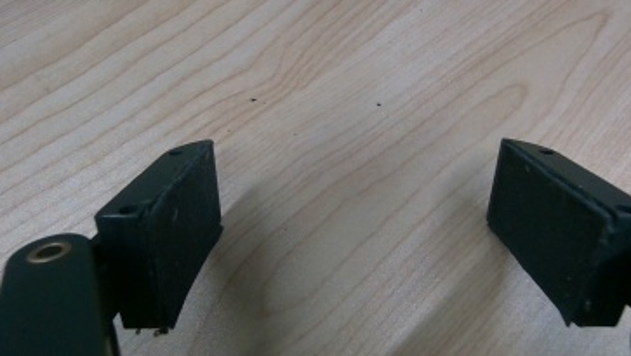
Prompt: What's the distance from my viewpoint to pixel (325, 301)?
Response: About 3.7 inches.

Prompt: What's the distance from my viewpoint to pixel (228, 308)?
Response: About 3.8 inches.

Prompt: What's the distance from my viewpoint to pixel (117, 207)?
Response: About 2.5 inches.

Prompt: What's the distance from my viewpoint to pixel (468, 217)?
Response: About 4.0 inches.

Prompt: What's the distance from my viewpoint to pixel (159, 273)?
Response: About 2.6 inches.

Prompt: What's the distance from my viewpoint to pixel (266, 348)?
Response: About 3.6 inches.

Prompt: i need the depth for pixel (167, 178)
Response: About 2.9 inches.

Prompt: Estimate the true distance between pixel (325, 301) and pixel (117, 207).
Response: About 2.1 inches.

